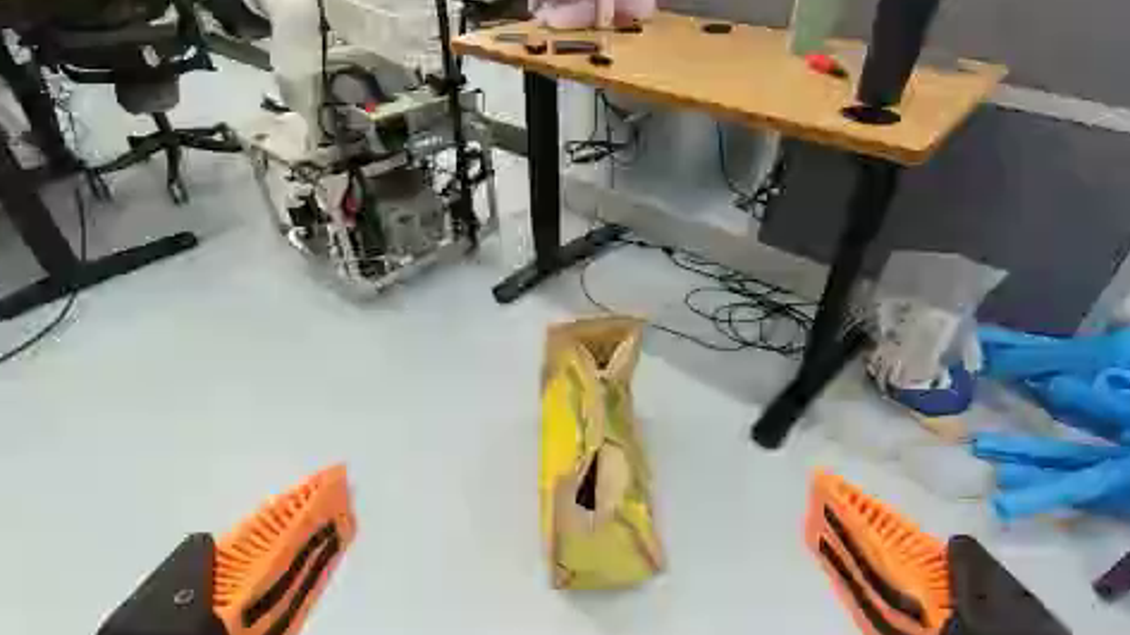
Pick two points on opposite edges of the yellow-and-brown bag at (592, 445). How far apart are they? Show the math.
Real size: about 50.0 cm
Endpoints: (580, 319), (607, 587)
Apparent size = sqrt((607 - 580)^2 + (587 - 319)^2) = 269 px
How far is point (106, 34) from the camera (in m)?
1.940
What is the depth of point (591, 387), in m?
1.041
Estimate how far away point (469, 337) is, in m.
1.597
